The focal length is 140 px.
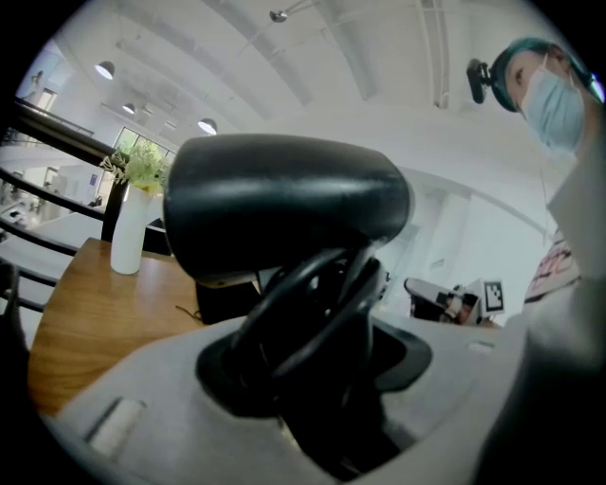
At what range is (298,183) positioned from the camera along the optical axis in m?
0.063

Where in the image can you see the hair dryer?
[285,200]

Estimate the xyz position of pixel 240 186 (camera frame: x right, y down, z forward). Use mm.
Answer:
(-30, -23, 55)

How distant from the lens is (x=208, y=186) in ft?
0.165

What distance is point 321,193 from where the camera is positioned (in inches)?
2.62

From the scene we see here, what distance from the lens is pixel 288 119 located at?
8.955 ft

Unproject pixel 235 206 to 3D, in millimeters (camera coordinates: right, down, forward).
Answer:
(-31, -15, 55)

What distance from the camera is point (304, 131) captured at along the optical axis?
2.297 meters

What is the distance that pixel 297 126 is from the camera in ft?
8.051

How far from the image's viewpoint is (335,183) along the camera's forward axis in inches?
2.71

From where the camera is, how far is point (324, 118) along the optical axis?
2.086 meters
